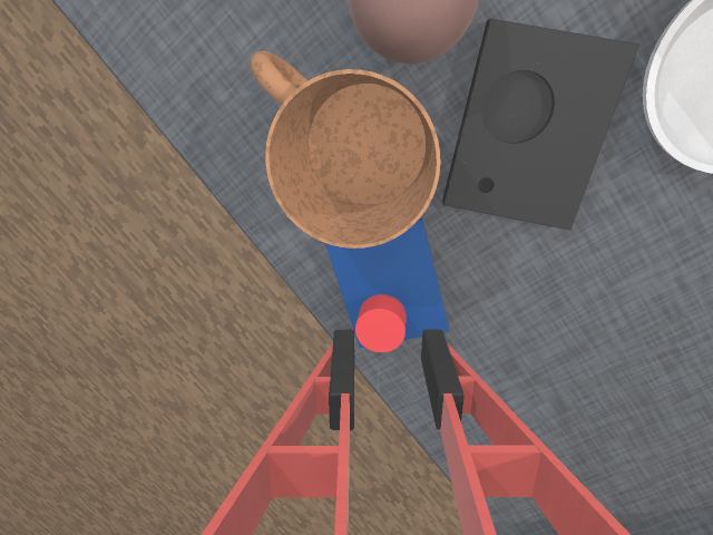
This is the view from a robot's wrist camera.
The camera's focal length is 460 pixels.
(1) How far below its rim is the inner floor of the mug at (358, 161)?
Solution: 5.9cm
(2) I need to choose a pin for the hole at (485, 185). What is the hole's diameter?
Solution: 0.8cm
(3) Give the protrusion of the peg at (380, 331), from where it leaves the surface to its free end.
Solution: 1.8cm
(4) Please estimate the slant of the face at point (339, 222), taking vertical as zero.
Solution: 3 deg
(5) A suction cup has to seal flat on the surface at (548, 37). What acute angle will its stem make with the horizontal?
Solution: 90 deg
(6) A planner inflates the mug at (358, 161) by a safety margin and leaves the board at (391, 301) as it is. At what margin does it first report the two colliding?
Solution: 1.0cm
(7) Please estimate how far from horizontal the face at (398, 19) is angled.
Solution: 29 deg
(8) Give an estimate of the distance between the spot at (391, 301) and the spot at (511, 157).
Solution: 10.0cm
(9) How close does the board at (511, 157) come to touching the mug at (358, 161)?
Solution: 1.3cm
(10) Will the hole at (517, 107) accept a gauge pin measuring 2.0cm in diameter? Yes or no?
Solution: yes
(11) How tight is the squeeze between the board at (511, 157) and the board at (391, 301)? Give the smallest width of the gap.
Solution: 1.4cm
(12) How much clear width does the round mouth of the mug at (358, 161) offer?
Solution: 7.2cm
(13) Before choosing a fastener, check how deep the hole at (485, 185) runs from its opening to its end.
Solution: 0.6cm
